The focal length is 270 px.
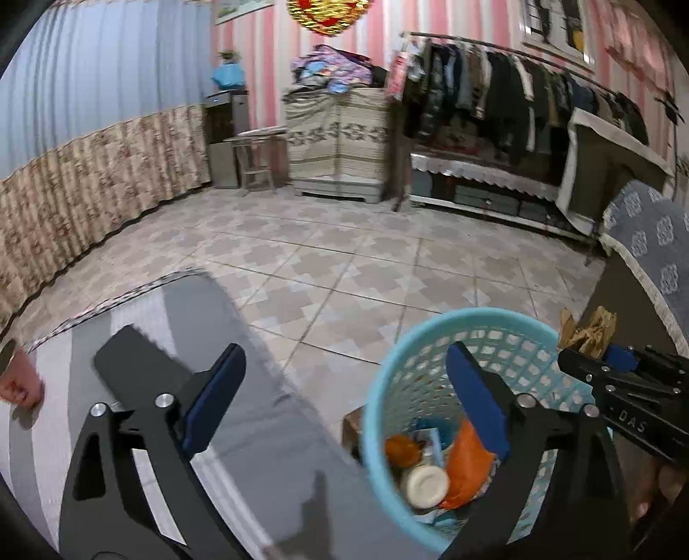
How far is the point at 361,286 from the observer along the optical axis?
113.2 centimetres

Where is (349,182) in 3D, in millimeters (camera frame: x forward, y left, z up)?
(1907, -43, 681)

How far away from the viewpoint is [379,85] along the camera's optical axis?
1.58m

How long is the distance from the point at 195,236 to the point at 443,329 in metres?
1.75

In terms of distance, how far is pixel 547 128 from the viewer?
1121mm

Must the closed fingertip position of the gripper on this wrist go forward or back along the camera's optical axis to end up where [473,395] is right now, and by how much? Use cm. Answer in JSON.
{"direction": "back", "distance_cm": 4.9}

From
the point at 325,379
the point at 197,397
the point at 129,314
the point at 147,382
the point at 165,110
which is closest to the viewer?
the point at 197,397

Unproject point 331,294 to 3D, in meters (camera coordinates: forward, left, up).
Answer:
(1.083, 0.050, -0.085)

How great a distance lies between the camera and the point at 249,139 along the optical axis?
7.070 ft

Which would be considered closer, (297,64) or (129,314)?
(129,314)

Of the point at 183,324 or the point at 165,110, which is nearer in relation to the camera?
the point at 183,324

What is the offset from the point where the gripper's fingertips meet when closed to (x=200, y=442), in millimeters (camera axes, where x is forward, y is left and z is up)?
(-70, 44, -17)

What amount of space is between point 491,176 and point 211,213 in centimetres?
214.3

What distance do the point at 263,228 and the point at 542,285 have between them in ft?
5.48

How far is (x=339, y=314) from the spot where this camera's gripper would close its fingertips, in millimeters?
863

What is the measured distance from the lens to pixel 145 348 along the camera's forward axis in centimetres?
21.2

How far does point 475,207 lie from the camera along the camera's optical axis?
174.6 cm

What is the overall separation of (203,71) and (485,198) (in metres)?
3.02

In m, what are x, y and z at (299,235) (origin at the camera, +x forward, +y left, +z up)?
(1.530, 0.260, 0.224)

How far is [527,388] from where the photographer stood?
0.820ft

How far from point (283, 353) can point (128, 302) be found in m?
0.60

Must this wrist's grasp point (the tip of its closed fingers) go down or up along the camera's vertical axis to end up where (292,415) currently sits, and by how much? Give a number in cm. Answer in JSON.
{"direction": "down", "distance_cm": 8.0}

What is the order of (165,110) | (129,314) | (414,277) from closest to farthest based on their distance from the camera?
(129,314)
(414,277)
(165,110)

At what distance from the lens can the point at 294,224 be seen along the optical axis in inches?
65.33

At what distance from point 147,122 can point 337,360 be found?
259.7 cm

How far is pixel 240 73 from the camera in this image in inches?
77.42
